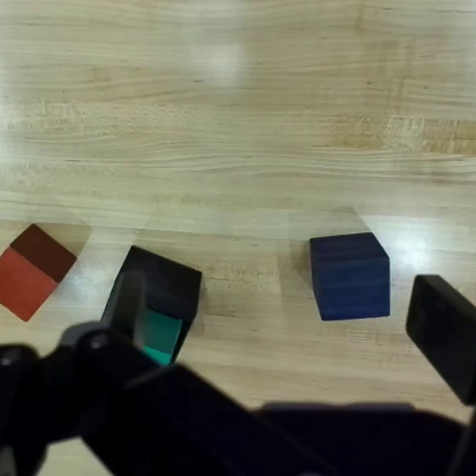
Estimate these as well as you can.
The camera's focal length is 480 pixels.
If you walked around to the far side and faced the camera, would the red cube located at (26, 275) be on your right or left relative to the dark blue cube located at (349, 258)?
right
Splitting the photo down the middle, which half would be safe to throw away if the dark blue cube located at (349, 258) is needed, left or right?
left
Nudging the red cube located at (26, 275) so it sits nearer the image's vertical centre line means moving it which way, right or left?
right
